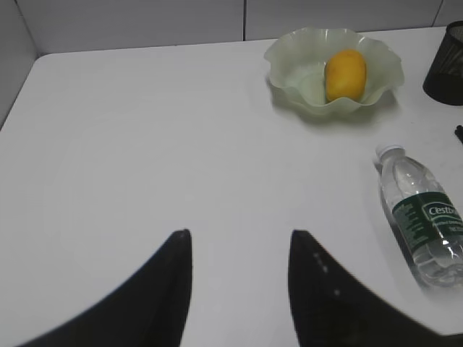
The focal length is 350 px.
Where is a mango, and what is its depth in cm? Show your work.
Pixel: (345, 74)
Endpoints: (325, 76), (366, 74)
Span in pixels = √((366 − 325)² + (76 − 74)²) = 41 px
Real span ≈ 6.0 cm
Depth = focal length × real span / span in pixels = 350 × 6.0 / 41 = 51.2 cm
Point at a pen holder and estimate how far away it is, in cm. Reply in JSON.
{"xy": [445, 58], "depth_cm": 52.8}
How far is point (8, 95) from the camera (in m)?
0.555
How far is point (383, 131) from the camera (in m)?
0.514
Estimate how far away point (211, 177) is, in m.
0.456
